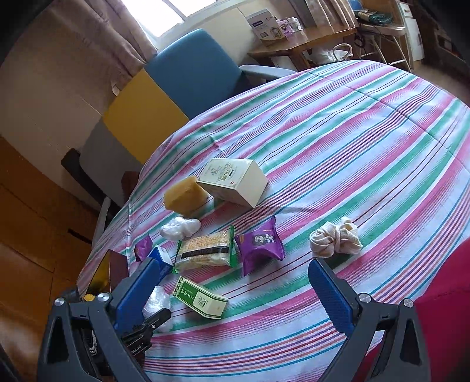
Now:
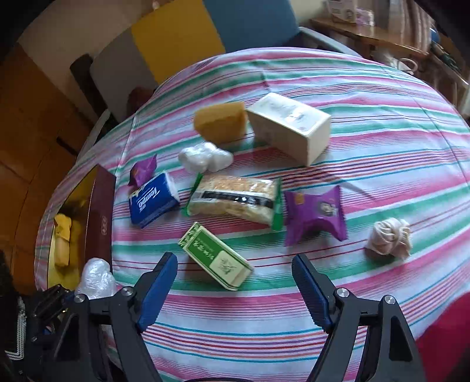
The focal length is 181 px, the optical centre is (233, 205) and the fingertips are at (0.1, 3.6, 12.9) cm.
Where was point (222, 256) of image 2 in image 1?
[199, 295]
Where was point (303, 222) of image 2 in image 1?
[245, 257]
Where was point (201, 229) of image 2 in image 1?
[184, 280]
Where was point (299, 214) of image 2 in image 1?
[243, 251]
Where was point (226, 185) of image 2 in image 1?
[195, 245]
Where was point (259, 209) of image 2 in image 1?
[218, 256]
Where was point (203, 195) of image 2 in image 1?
[182, 256]
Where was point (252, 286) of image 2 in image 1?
[230, 313]
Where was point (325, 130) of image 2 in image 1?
[256, 173]
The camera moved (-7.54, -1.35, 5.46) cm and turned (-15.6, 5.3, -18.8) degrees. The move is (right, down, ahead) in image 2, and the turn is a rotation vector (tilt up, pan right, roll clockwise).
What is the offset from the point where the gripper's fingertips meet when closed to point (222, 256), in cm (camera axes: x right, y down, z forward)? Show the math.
In image 1: (199, 295)
Lens distortion: too large to triangulate
Depth by eye ≈ 15.6 cm
Right of the camera ≈ -1.0 cm
Down from the camera ≈ 4.6 cm
From the fingertips = (right, down, depth) - fingertips = (-1.0, 4.6, 15.6) - (0.1, 3.6, 12.9) = (-1.1, 1.0, 2.7) cm
Would the fingertips close on that exact spot? no
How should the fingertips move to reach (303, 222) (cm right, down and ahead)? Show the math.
In image 1: (245, 257)
Lens distortion: small
Corrected for the turn = (245, 257) rotated by (15.6, -5.3, 18.8) degrees = (219, 206)
Disparity in x = 219 - 303 = -84 px
Pixels from centre = 219 - 233 = -14 px
Depth = (focal length · move right - pixels from centre · move ahead) / disparity = (181 · (-7.54) - (-14) · 5.46) / (-84) = (-1364.74 - (-76.44)) / (-84) = -1288.3 / (-84) = 15.3 cm
Right of the camera ≈ 6.2 cm
Down from the camera ≈ 1.6 cm
From the fingertips = (right, down, depth) - fingertips = (6.2, 1.6, 15.3) - (0.1, 3.6, 12.9) = (6.1, -2.0, 2.4) cm
Would the fingertips close on that exact spot? no
